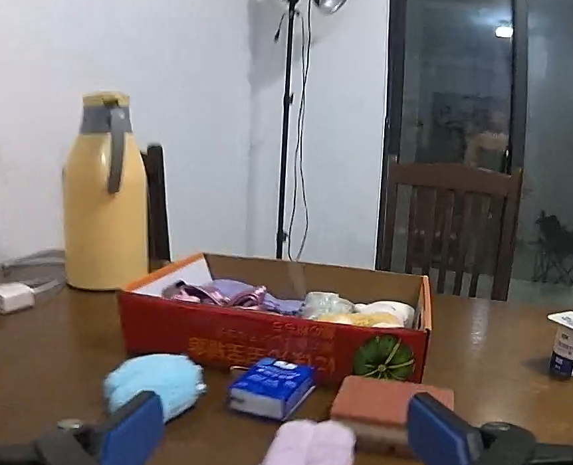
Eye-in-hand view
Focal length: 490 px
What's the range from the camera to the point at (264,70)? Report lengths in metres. Around 2.142 m.
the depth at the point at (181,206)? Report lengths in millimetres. 1680 mm or so.
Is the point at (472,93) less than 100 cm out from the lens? no
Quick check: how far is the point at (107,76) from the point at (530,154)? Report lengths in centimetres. ~178.9 cm
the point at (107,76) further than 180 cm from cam no
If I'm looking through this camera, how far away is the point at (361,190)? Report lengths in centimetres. It's about 213.9 cm away.
